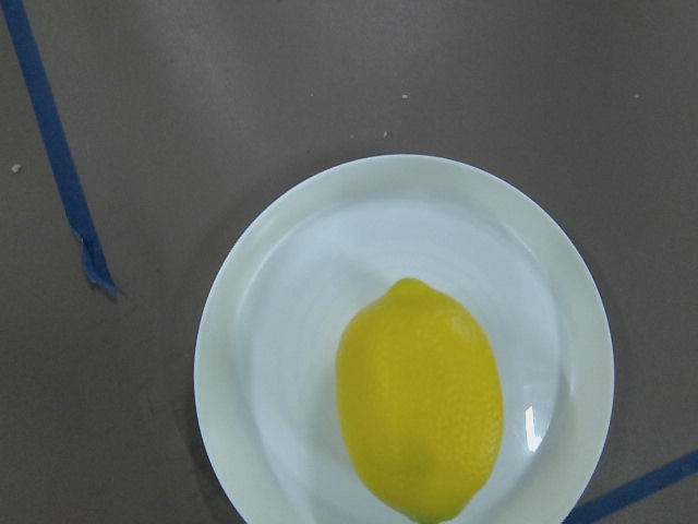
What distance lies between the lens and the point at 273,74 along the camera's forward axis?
249 millimetres

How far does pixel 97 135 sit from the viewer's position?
0.235 meters

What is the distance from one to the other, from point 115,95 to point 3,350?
125 millimetres

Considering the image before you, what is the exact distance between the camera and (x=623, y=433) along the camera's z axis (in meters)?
0.249

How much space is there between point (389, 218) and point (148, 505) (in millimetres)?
166

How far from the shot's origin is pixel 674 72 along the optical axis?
279 mm

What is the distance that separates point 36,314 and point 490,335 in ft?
0.673

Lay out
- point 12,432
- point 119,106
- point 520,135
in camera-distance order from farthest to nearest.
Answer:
point 520,135 > point 119,106 > point 12,432

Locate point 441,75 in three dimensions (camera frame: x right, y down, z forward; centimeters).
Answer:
(4.7, -9.7, 26.0)

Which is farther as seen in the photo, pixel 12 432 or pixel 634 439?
pixel 634 439

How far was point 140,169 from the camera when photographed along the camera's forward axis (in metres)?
0.235

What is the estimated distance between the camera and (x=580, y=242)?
0.259 meters

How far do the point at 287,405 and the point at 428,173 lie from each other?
0.124m

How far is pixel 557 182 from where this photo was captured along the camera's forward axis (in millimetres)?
262

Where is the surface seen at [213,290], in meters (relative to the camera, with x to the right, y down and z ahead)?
(-0.058, 0.011, 0.217)

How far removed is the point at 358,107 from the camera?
0.829ft

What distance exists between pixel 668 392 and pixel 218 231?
9.32 inches

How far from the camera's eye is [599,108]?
270mm

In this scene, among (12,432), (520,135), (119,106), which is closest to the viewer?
(12,432)

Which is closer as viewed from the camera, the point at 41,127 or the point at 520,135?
the point at 41,127

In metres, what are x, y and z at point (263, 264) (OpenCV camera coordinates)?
(-0.038, 0.000, 0.226)

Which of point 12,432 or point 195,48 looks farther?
point 195,48

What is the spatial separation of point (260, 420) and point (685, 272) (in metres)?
0.229
